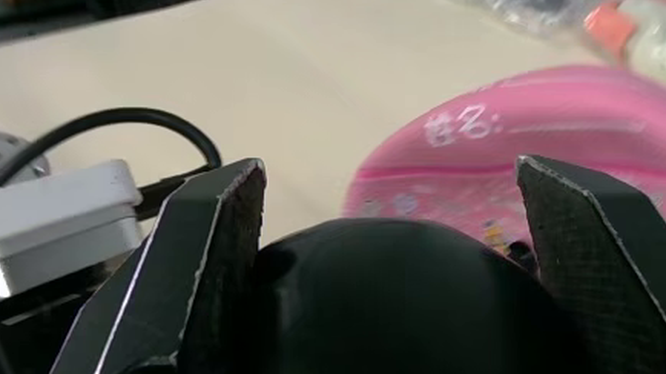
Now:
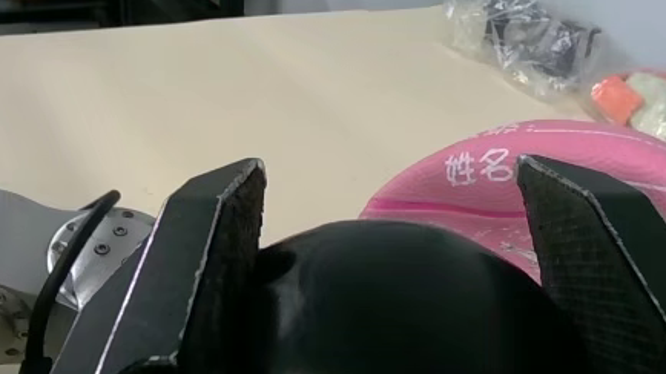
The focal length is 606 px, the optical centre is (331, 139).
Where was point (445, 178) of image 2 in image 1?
[426, 140]
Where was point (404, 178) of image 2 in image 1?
[388, 145]
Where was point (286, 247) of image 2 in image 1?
on the gripper
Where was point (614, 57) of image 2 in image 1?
out of view
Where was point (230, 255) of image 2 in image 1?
on the gripper
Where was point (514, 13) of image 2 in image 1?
out of view
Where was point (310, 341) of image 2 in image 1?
on the gripper
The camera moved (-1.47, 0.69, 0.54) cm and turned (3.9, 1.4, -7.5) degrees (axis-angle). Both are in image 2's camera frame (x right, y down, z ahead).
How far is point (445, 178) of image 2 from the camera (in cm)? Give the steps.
In image 1: (426, 140)
Lens distortion: small
Without the rotation = (426, 140) rotated by (-3.9, -1.4, 7.5) degrees = (408, 193)
Shift in x = 408 - 445 = -37 px
Pixels from centre = 408 - 331 = 77 px
Depth = (focal length * move right - pixels from centre * move ahead) / shift = (606 * (-1.47) - 77 * 0.54) / (-37) = (-890.82 - 41.58) / (-37) = -932.4 / (-37) = 25.2 cm
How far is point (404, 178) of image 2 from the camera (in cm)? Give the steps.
In image 1: (388, 145)
Lens distortion: small
Without the rotation = (388, 145) rotated by (-3.9, -1.4, 7.5) degrees = (369, 193)
Shift in x = 369 - 404 = -35 px
Pixels from centre = 369 - 331 = 38 px
Depth = (focal length * move right - pixels from centre * move ahead) / shift = (606 * (-1.47) - 38 * 0.54) / (-35) = (-890.82 - 20.52) / (-35) = -911.34 / (-35) = 26.0 cm
